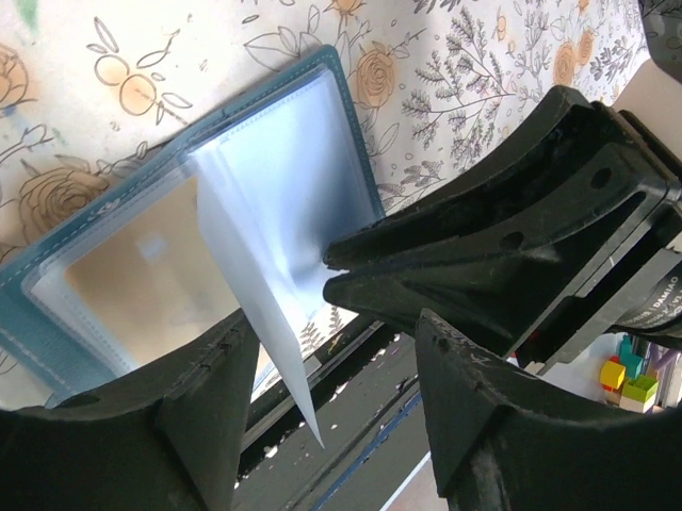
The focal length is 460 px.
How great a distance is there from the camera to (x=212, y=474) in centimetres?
9.7

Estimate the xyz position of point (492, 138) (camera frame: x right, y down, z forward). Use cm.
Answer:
(10.2, -7.8, 30.8)

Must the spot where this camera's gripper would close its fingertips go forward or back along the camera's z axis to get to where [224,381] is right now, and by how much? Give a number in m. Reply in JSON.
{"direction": "back", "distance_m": 0.044}

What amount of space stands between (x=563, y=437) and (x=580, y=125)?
15.2cm

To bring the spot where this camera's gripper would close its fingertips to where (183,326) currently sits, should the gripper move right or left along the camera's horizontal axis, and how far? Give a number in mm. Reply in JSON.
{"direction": "left", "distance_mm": 59}

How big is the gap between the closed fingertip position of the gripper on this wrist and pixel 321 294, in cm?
7.7

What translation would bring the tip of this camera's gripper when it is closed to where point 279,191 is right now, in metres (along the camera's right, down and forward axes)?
(-0.024, -0.047, 0.044)

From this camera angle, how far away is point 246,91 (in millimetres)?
175

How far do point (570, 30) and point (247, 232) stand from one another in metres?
0.32

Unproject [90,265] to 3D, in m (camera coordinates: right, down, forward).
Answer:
(-0.082, 0.003, 0.149)

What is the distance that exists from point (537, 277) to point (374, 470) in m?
0.19

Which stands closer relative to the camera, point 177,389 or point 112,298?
point 177,389

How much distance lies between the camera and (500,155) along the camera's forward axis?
18.7cm

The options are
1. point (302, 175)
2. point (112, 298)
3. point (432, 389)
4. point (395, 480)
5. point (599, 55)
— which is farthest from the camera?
point (599, 55)

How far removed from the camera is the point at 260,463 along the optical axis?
0.739 ft

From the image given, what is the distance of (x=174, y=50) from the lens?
153 mm

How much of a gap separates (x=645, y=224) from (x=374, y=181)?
123mm

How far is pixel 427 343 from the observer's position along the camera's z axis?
127 mm

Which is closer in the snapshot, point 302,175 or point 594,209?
point 594,209

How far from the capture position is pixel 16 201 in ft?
0.43

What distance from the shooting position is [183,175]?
16.4 cm

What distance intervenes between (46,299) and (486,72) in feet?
0.87

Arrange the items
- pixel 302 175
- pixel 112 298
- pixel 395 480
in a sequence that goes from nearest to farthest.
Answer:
pixel 112 298 → pixel 302 175 → pixel 395 480

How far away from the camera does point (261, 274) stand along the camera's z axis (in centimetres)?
19.8

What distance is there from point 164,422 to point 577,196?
0.14 m

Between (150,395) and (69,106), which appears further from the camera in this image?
(69,106)

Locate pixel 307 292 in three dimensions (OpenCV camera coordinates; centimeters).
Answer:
(-1.6, 1.8, 22.0)
